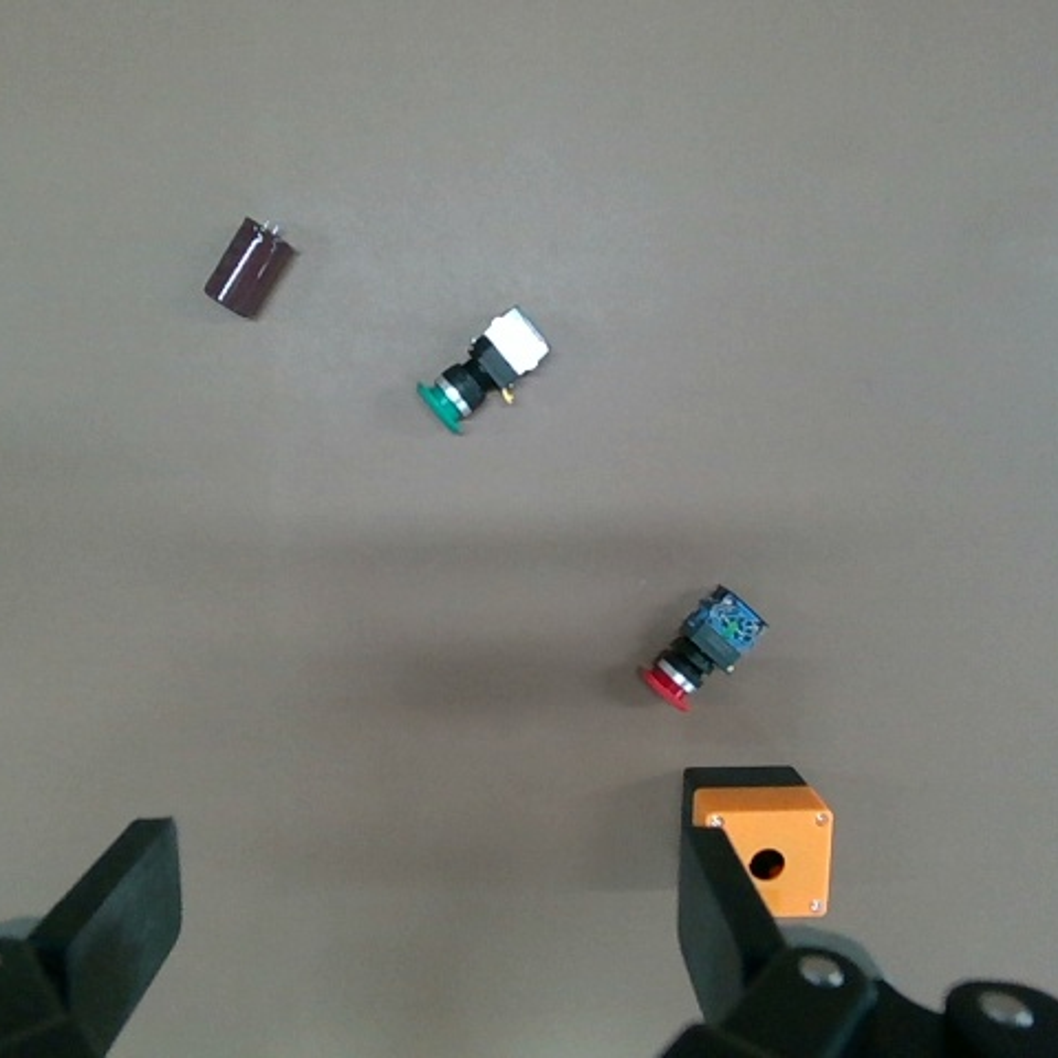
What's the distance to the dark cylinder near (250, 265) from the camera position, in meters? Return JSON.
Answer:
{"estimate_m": 0.495}
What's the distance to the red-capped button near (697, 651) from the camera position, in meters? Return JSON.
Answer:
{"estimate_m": 0.542}
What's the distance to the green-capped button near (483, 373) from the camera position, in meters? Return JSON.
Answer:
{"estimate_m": 0.508}
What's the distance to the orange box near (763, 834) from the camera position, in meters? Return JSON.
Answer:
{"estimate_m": 0.514}
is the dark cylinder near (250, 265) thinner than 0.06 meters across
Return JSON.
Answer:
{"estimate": true}
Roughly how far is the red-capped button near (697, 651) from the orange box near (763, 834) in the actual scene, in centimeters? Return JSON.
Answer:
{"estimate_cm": 11.6}
